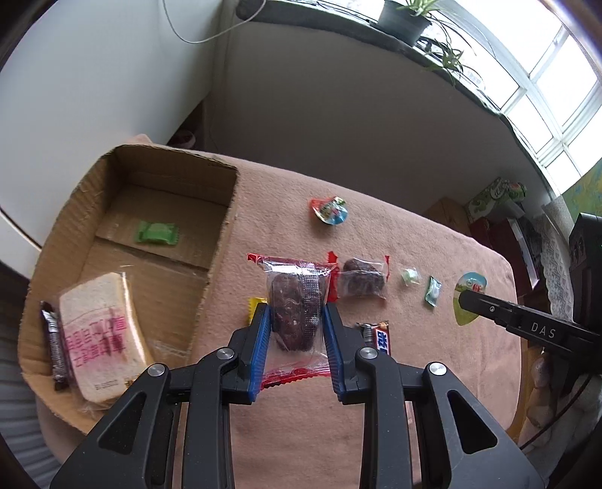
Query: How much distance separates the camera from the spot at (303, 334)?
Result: 11 cm
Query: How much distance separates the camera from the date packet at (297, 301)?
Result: 11 cm
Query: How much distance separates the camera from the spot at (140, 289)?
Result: 18 cm
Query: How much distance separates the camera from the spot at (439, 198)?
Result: 85 cm
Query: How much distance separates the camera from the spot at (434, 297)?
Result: 27 cm
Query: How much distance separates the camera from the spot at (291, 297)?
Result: 11 cm
